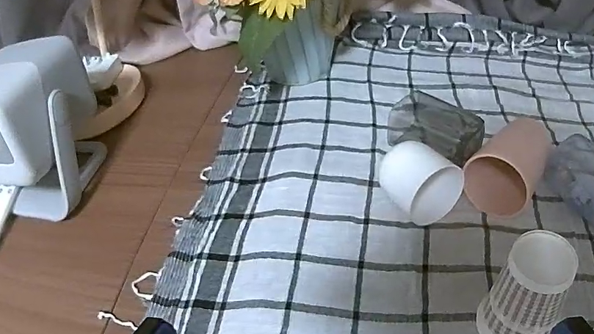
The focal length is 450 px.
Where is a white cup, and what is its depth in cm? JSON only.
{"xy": [420, 182], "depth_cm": 40.5}
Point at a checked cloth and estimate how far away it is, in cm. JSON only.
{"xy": [310, 282], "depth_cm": 40.0}
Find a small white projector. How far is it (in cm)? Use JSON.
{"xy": [16, 125], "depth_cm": 35.5}
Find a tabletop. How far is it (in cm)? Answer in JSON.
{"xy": [24, 282], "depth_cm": 39.4}
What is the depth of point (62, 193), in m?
0.446
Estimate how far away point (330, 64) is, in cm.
66.3
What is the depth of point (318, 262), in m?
0.416
